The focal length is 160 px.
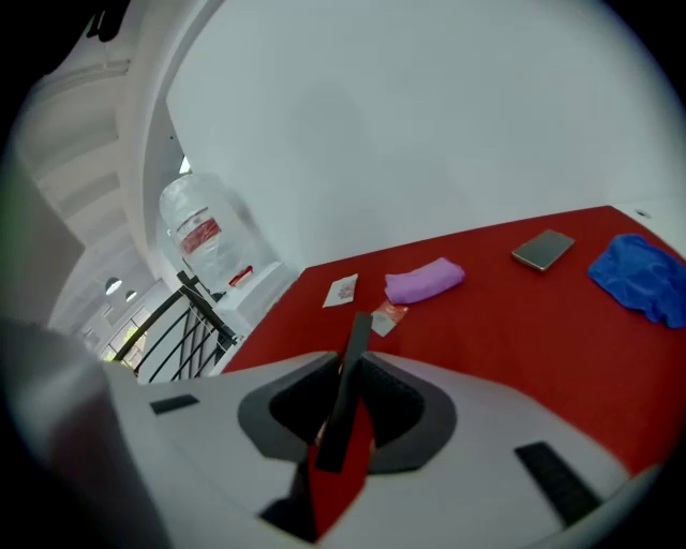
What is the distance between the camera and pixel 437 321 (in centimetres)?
23.1

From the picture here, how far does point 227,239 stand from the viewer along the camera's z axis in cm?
48.7

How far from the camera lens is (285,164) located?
457 mm

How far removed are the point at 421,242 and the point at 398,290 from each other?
9.13 inches

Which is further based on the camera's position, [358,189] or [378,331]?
[358,189]

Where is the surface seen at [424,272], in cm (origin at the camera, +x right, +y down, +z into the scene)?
(15.3, -0.2, 29.7)

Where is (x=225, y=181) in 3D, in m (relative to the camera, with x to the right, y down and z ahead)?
(-0.544, -0.416, 0.571)

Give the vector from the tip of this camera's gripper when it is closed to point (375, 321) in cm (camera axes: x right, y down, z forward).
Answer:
(6.1, 3.4, 18.2)

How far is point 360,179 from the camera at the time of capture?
0.417m

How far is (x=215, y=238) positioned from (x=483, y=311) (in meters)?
0.720

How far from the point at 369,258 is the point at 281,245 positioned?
40.4cm

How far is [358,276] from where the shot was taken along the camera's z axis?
448 millimetres

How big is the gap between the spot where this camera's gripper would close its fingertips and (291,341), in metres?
0.288

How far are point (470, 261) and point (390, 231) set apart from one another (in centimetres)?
24.4

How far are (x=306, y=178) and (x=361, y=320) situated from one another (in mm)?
498

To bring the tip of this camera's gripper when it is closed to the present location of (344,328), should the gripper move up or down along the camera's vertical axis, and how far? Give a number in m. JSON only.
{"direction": "down", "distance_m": 0.055}

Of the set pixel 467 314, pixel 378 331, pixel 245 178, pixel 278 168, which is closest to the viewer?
pixel 467 314

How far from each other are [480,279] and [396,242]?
0.281m

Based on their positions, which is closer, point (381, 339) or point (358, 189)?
point (381, 339)

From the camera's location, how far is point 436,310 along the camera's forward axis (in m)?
0.247

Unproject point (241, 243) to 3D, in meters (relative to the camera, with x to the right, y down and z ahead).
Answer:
(-0.390, -0.112, 0.537)

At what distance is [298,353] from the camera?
306 millimetres

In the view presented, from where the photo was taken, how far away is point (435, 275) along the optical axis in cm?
27.7

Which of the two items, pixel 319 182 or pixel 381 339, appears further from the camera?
pixel 319 182

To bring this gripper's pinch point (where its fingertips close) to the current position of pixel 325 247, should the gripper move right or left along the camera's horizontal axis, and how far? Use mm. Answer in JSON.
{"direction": "left", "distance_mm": 72}

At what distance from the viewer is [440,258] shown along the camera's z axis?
0.315m

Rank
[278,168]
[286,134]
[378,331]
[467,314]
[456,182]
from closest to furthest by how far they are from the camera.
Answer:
[467,314] → [378,331] → [456,182] → [286,134] → [278,168]
